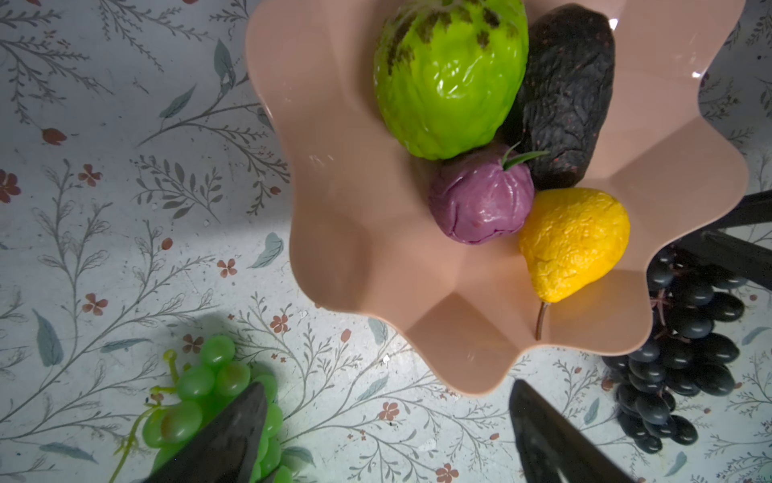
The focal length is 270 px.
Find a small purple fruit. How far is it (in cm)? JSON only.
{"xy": [481, 192], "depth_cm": 13.9}
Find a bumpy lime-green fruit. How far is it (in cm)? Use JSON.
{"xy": [451, 52], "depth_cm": 10.8}
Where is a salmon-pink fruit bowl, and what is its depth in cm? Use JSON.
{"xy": [376, 262], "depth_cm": 15.7}
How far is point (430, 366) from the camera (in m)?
0.14
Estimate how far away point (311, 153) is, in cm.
13.6
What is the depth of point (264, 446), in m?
0.16
